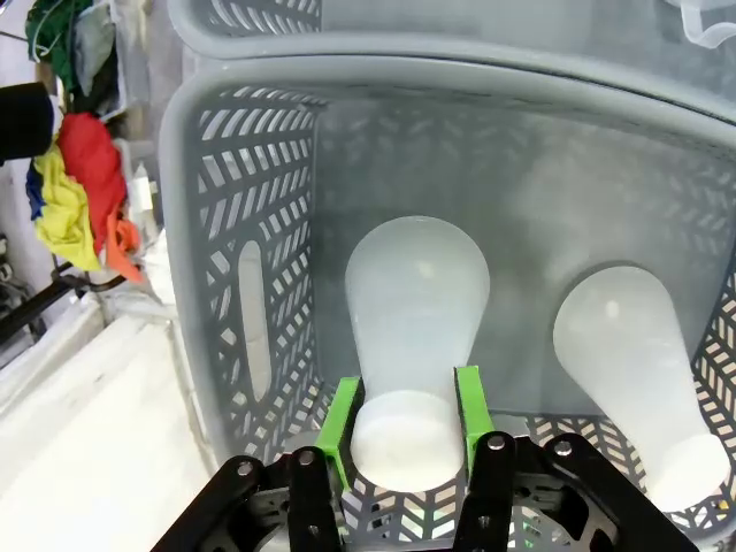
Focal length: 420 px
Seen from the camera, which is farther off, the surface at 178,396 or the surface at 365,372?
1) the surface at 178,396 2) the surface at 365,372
1)
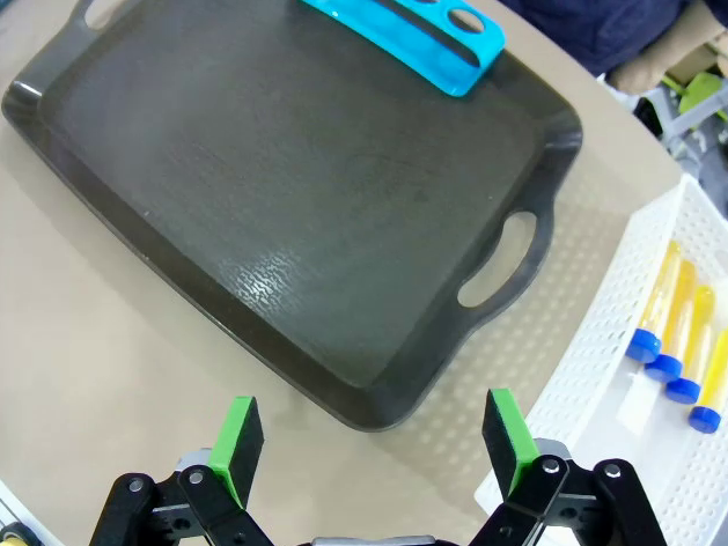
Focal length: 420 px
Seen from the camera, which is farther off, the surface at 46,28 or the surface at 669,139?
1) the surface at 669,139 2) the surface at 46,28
1)
